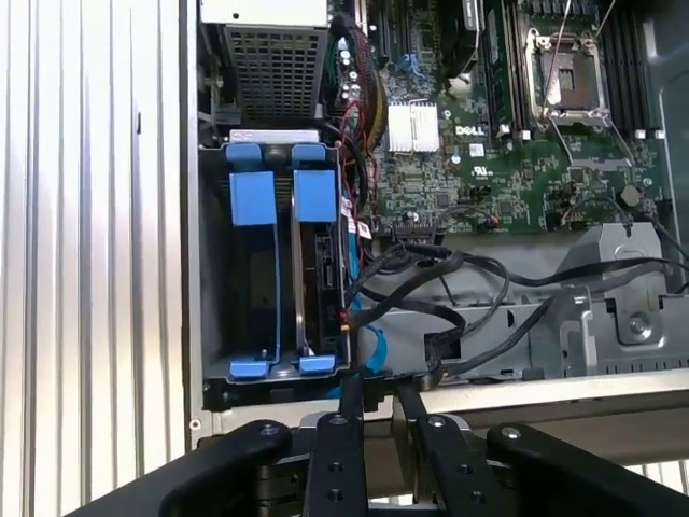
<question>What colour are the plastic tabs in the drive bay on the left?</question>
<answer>The tabs are blue.</answer>
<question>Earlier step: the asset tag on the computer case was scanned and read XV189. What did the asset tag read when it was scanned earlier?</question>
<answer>XV189</answer>
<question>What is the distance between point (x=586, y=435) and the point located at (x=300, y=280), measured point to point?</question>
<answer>approximately 15.8 centimetres</answer>
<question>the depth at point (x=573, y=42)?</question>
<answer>approximately 39.9 centimetres</answer>
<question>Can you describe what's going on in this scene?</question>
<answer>A black gripper reaches in over an opened computer case lying on a ridged, light-coloured surface. Inside the case are a circuit board, a bay with plastic caddies, and a tangle of cables.</answer>
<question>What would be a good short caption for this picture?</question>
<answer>Robot gripper over an open computer</answer>
